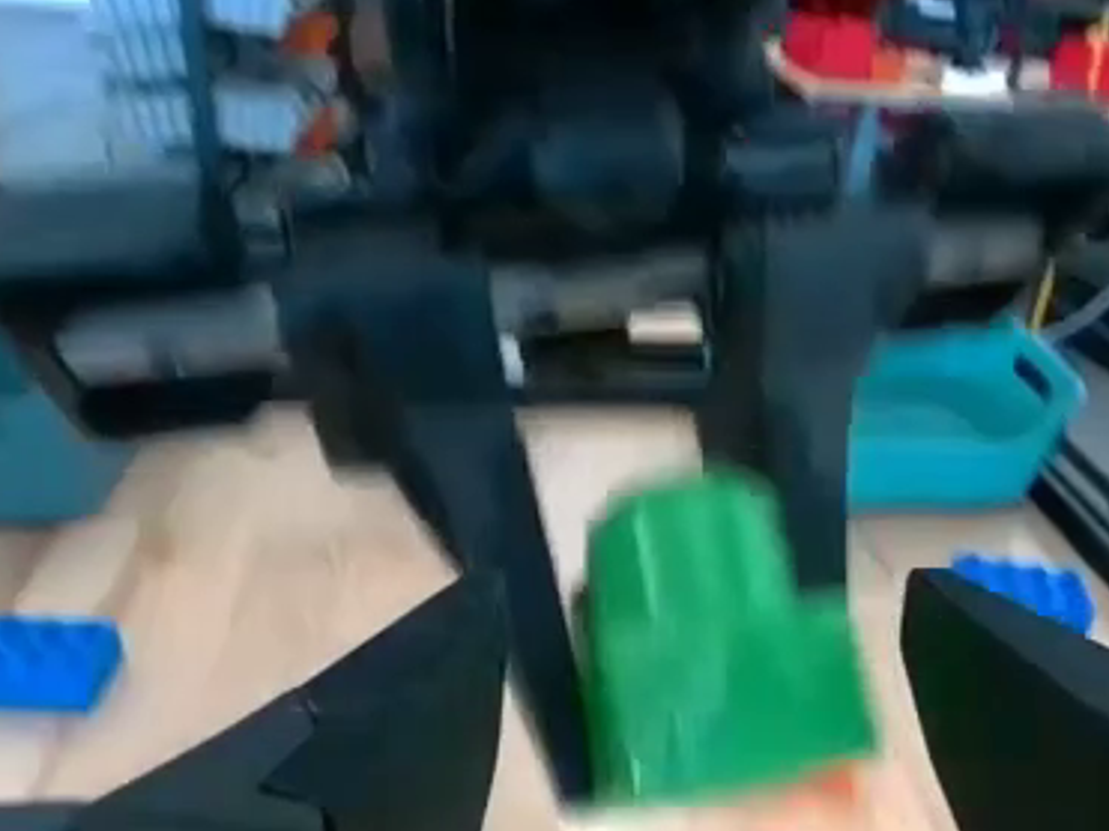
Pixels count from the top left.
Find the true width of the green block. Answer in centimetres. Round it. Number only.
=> 3
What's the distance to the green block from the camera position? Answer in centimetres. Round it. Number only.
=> 10
